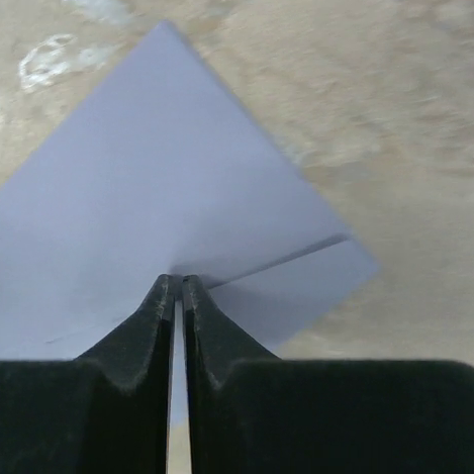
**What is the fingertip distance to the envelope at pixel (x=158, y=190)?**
43 mm.

